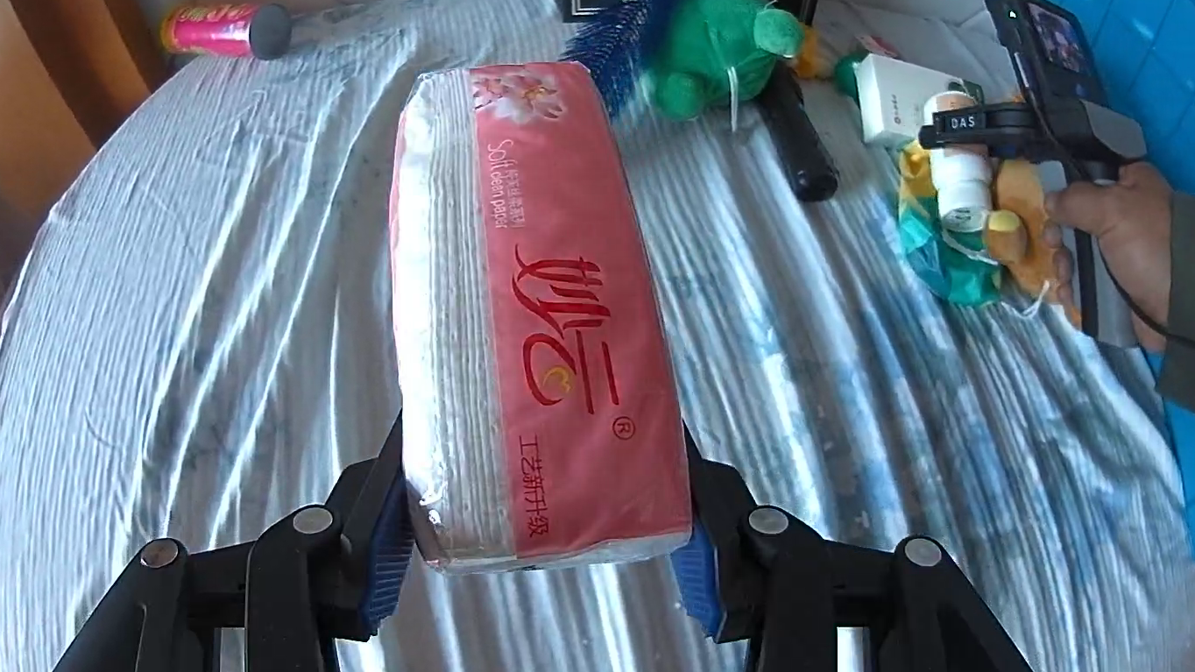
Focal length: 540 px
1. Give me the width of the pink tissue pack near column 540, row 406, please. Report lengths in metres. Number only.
0.049
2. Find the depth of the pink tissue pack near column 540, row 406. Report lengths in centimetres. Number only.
8.8
